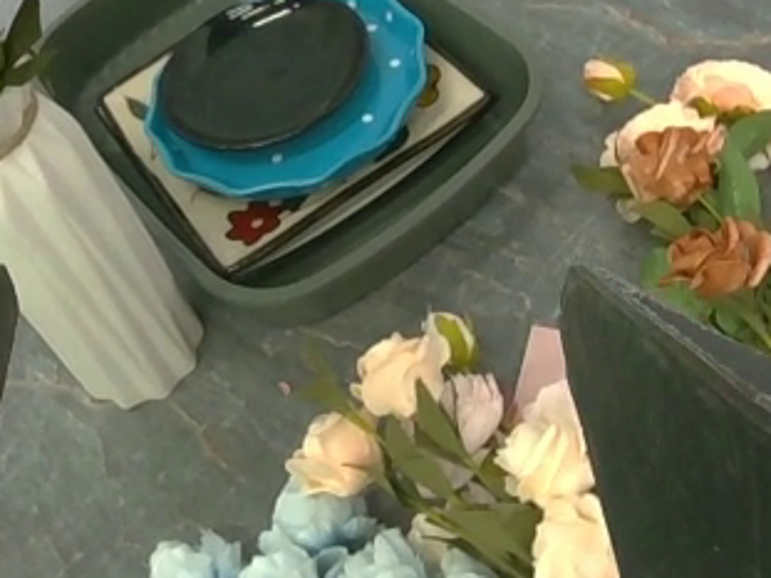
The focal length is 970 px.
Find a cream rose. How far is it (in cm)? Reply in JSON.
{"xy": [338, 455], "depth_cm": 45.4}
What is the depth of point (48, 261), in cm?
47.4
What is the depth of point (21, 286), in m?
0.489
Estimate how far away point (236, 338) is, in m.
0.599
